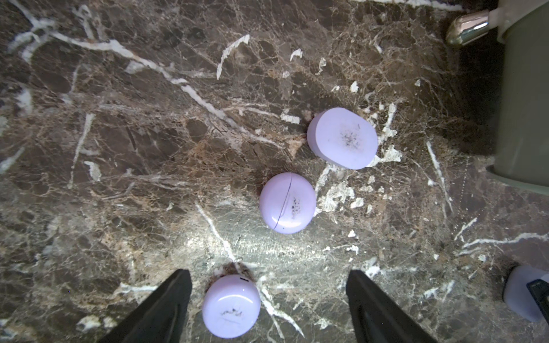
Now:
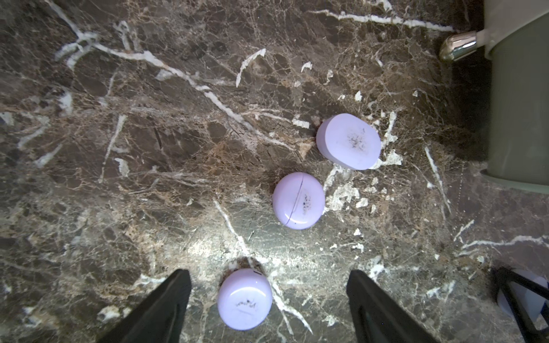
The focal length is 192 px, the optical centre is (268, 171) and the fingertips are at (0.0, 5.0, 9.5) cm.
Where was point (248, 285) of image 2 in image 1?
[235, 293]
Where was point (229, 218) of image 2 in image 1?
[213, 222]
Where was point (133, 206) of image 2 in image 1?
[108, 213]
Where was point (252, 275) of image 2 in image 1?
[239, 282]
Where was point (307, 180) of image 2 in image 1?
[296, 181]
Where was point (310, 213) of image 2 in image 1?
[300, 216]
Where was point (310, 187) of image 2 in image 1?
[300, 189]
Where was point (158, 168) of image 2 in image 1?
[133, 171]
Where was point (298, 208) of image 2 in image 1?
[287, 212]
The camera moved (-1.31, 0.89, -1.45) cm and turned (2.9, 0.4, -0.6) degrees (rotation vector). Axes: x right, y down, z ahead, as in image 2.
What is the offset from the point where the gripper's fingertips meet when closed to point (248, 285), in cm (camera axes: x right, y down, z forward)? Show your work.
In image 1: (235, 293)
Lens distortion: small
Without the rotation = (235, 293) rotated by (-2.9, -0.4, 0.6) degrees = (231, 307)
Disparity in y = 307 − 285 = 22 px
Pixels from centre = 307 − 171 = 136 px
Depth = (focal length × move down − pixels from centre × move ahead) / disparity = (192 × 0.89 − 136 × (-1.45)) / 22 = (170.88 − (-197.2)) / 22 = 368.08 / 22 = 16.7 cm
Right of the camera ≈ -1.7 cm
Down from the camera ≈ 9.3 cm
From the fingertips = (right, down, depth) − fingertips = (-1.7, 9.3, 16.7) − (0.0, 5.0, 9.5) = (-1.7, 4.3, 7.2) cm
Would closing now pinch that exact spot? no
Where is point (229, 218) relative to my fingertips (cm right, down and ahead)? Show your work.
In image 1: (213, 222)
Lens distortion: small
Without the rotation = (213, 222) rotated by (-2.9, -0.4, 0.6) degrees = (210, 232)
Disparity in x = 210 − 229 = -19 px
Pixels from centre = 210 − 268 = -58 px
Depth = (focal length × move right − pixels from centre × move ahead) / disparity = (192 × (-1.31) − (-58) × (-1.45)) / (-19) = (-251.52 − 84.1) / (-19) = -335.62 / (-19) = 17.7 cm
Right of the camera ≈ -3.6 cm
Down from the camera ≈ 4.1 cm
From the fingertips = (right, down, depth) − fingertips = (-3.6, 4.1, 17.7) − (0.0, 5.0, 9.5) = (-3.6, -0.9, 8.2) cm
Would closing now pinch that exact spot? no
